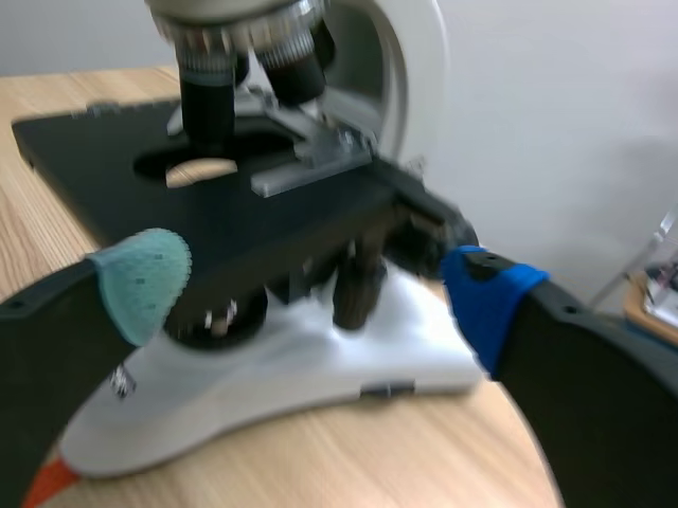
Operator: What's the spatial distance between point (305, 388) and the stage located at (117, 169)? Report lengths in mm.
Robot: 178
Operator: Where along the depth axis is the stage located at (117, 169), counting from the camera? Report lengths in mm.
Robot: 168
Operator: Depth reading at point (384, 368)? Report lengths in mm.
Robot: 293
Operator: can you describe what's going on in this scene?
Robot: a white and black microscope sits on a pale wood-grain table in front of a plain, light wall. two dark gripper fingers reach in from the sides, the left with a light teal tip and the right with a bright blue one. there's a bit of orange-red at the lower left and some partly visible items at the right edge.
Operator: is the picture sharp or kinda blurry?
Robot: it's fairly blurry, with soft edges across most of the image.
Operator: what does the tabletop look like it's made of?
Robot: light wood or wood-look laminate
